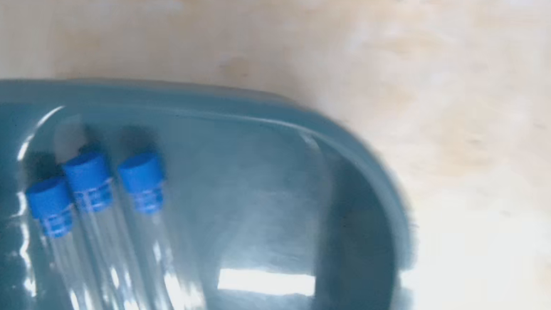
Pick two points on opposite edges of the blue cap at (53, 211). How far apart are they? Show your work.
True size: about 2.3 cm
Edges: (42, 181), (63, 235)
Apparent size = sqrt((63 - 42)^2 + (235 - 181)^2) = 58 px
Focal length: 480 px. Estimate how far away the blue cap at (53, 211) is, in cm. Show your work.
Depth = focal length * true size / apparent size = 480 * 2.3 / 58 = 19.0 cm
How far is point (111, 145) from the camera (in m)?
0.19
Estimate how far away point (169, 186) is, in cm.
19.6
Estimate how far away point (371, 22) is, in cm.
18.5
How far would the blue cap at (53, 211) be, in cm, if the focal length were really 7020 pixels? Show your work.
Depth = focal length * true size / apparent size = 7020 * 2.3 / 58 = 278.4 cm
